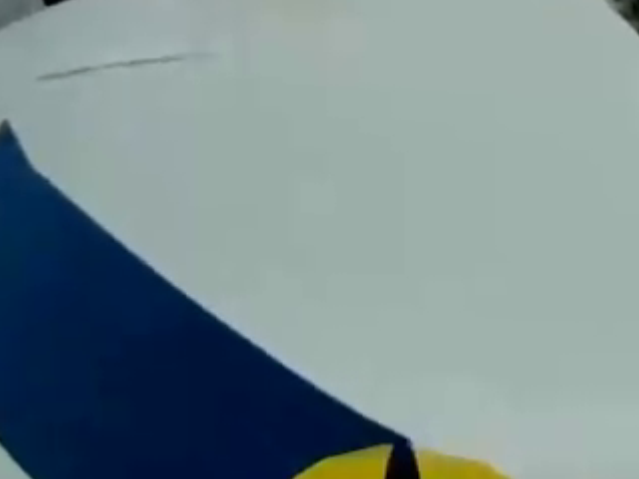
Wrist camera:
Input: i need the depth for the point at 407,9
(in centimeters)
Output: 42.3cm
Input: I want to know how far the point at 487,325 is from the camera. (in centimeters)
Output: 14.8cm
Input: the point at 123,161 further than 10cm from cam
Output: yep
Input: the point at 369,413 vs the point at 55,247, which is further away
Output: the point at 55,247
Input: Estimate, in the real 3D scene, the distance from the point at 123,161 to the point at 407,9. (in centimeters)
Output: 34.5cm
Input: Let me know the depth of the point at 475,147. (in centimeters)
Output: 22.5cm
Input: Find the distance between the point at 281,179 and the camera. (in centimeters)
Output: 22.2cm
